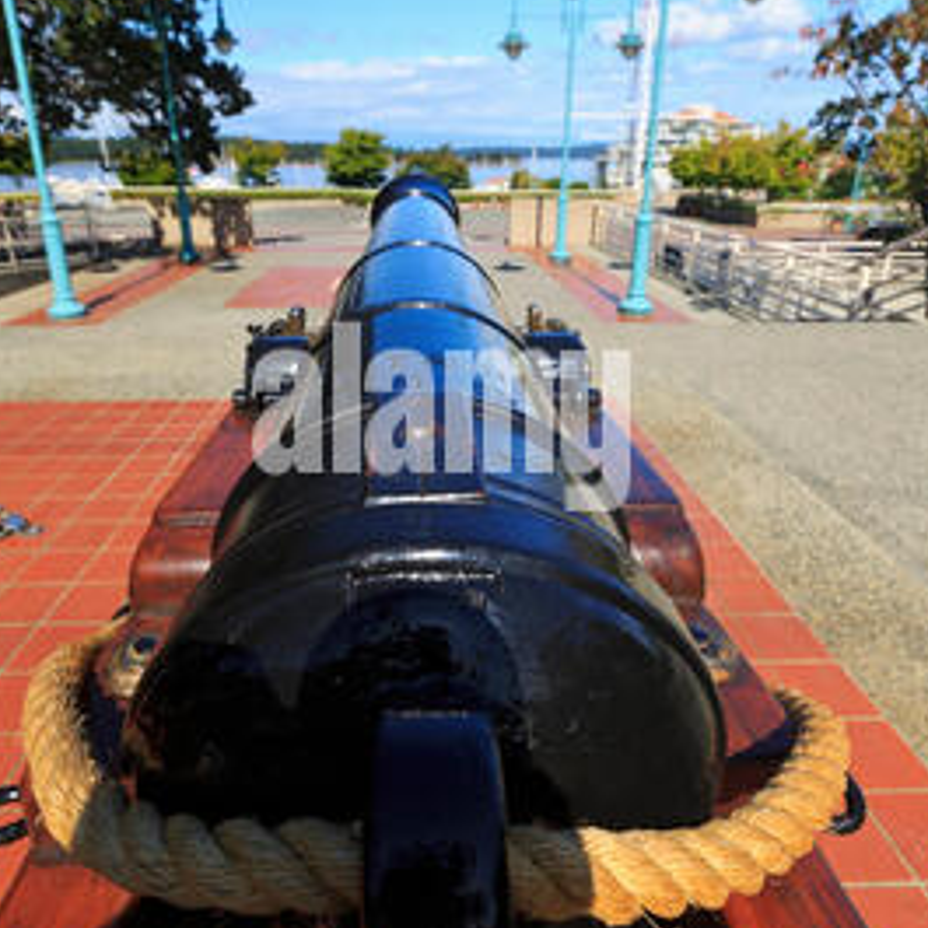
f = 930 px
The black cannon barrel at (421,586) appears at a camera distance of 98.1 centimetres.
